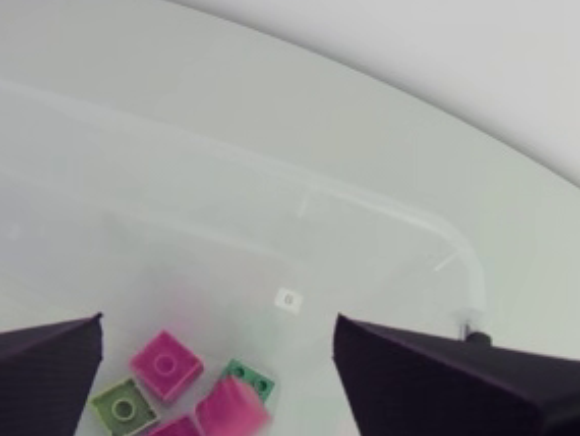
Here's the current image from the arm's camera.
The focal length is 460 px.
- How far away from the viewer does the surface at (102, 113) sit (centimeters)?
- The distance between the lens and the surface at (102, 113) is 15.2 cm.
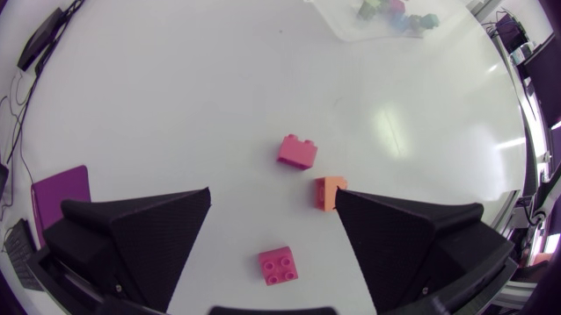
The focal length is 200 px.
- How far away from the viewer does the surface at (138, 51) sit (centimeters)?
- The distance between the lens and the surface at (138, 51) is 20.4 cm.
